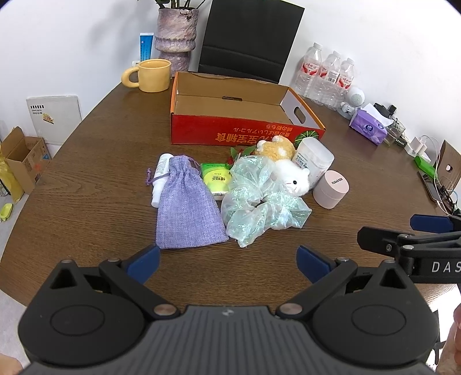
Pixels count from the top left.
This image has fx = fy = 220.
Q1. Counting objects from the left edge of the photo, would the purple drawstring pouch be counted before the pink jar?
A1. yes

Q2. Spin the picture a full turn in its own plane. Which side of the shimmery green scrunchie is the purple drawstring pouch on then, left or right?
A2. left

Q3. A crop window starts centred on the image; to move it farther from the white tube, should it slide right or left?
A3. right

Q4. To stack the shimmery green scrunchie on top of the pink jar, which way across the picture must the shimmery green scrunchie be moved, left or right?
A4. right

